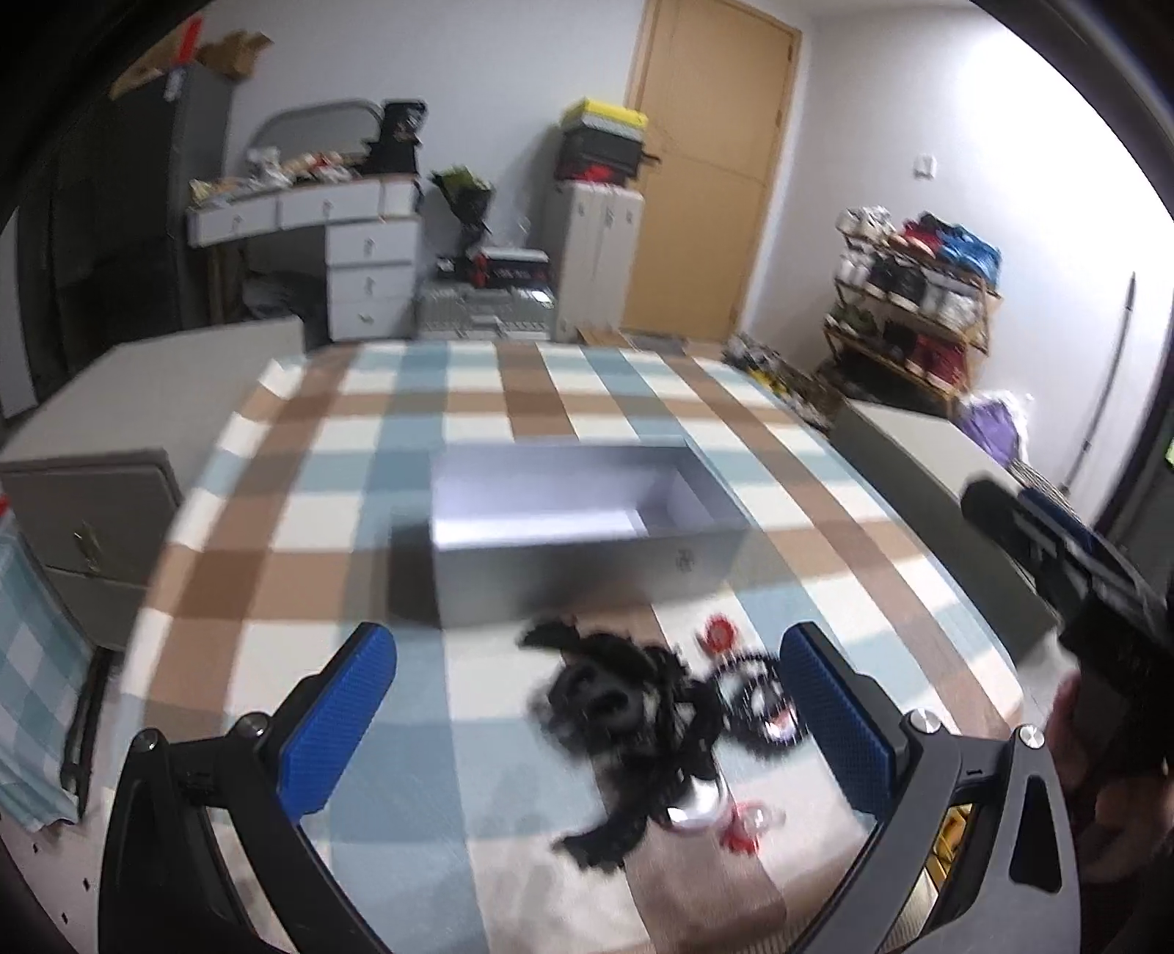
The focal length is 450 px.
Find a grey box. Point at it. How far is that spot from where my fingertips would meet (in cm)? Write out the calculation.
Where the fingertips would meet: at (587, 618), depth ≈ 13.1 cm
Grey box: at (577, 548), depth ≈ 22.3 cm
Ahead = object depth − fingertip depth = 22.3 − 13.1 = 9.2 cm
Right of the fingertips ≈ -0.5 cm
Down from the fingertips ≈ -1.1 cm
Total distance = √(ahead² + right² + down²) = √(9.2² + (-0.5)² + (-1.1)²) = 9.3 cm
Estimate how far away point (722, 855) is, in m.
0.154
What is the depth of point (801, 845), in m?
0.156
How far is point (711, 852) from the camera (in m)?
0.155
